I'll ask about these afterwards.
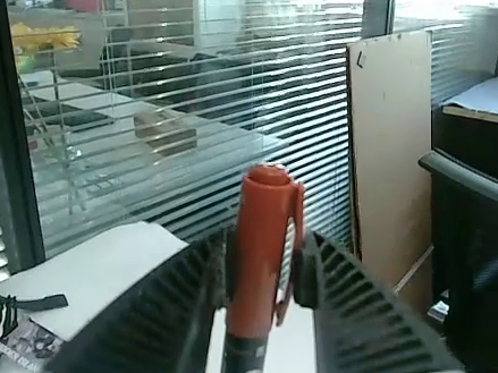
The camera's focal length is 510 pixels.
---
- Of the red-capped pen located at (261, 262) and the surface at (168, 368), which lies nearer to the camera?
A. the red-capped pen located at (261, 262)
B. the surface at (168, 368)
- B. the surface at (168, 368)
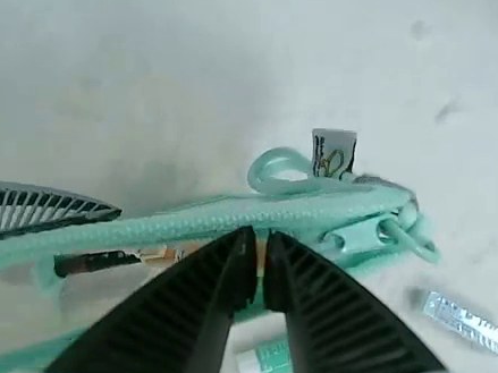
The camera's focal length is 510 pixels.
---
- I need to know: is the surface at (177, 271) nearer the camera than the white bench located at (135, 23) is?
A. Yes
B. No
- A. Yes
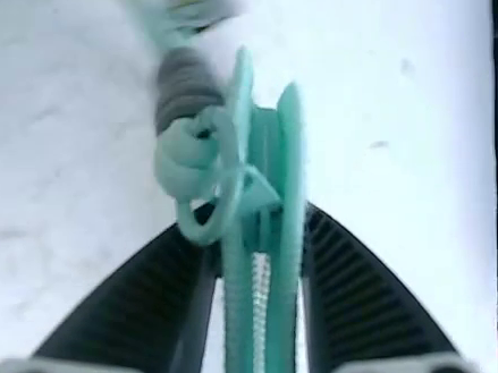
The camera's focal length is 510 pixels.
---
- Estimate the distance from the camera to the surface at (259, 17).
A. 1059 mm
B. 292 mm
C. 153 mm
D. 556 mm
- B. 292 mm
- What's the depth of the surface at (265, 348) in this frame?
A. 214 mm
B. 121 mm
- B. 121 mm
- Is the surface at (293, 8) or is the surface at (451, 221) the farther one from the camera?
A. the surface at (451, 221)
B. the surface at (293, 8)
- A. the surface at (451, 221)
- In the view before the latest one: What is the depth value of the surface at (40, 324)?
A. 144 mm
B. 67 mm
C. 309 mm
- C. 309 mm
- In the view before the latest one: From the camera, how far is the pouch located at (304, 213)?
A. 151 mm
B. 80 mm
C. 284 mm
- A. 151 mm
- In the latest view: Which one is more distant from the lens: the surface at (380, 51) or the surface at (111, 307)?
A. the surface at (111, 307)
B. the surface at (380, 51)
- B. the surface at (380, 51)
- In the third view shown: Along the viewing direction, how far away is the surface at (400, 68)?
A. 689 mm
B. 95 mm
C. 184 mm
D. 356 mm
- D. 356 mm
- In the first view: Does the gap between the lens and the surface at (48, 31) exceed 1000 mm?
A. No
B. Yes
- A. No
